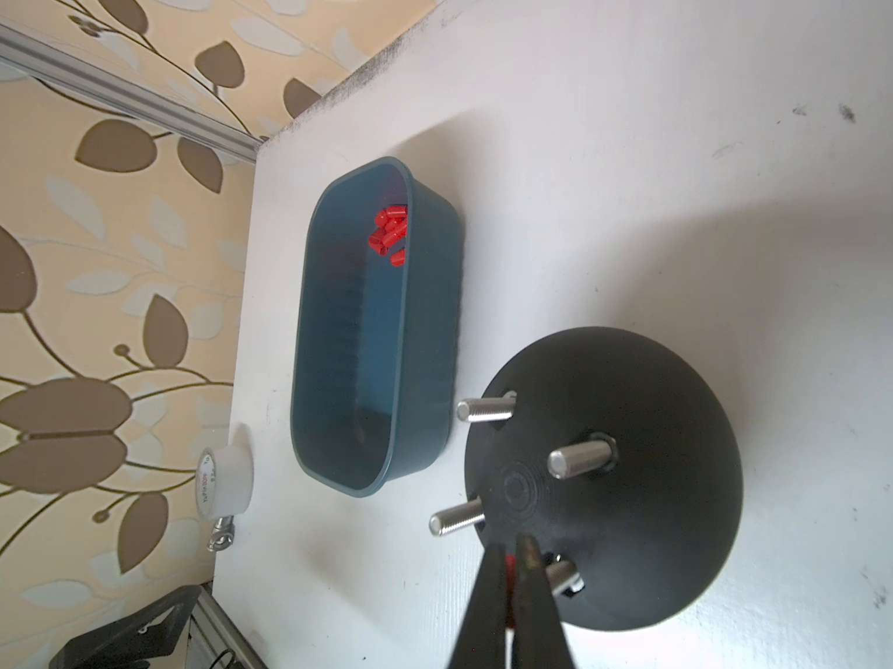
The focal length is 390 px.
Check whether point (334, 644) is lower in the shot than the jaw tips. yes
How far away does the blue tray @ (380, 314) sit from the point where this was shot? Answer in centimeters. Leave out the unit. 40.2
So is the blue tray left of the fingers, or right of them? left
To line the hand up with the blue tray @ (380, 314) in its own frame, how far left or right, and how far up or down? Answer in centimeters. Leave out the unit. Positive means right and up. (-13.0, -6.7)
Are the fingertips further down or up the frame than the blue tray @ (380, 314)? down
